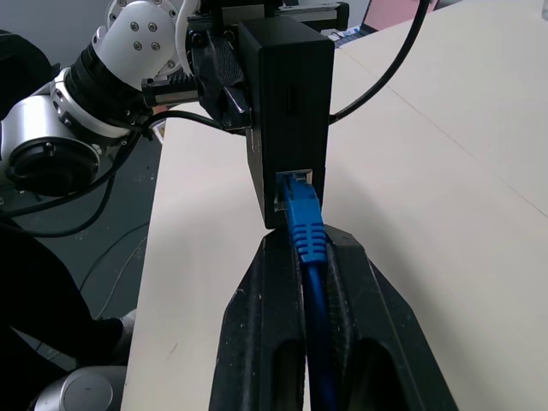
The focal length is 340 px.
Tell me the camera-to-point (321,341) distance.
about 7 cm
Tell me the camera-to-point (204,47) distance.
about 13 cm
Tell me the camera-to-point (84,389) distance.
about 40 cm
